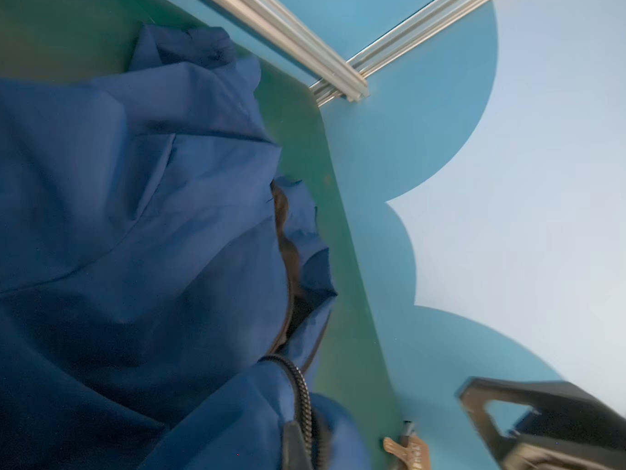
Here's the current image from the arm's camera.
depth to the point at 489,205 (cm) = 54.6
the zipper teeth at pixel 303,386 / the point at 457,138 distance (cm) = 53.8
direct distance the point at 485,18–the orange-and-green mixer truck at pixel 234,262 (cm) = No orange-and-green mixer truck in view.
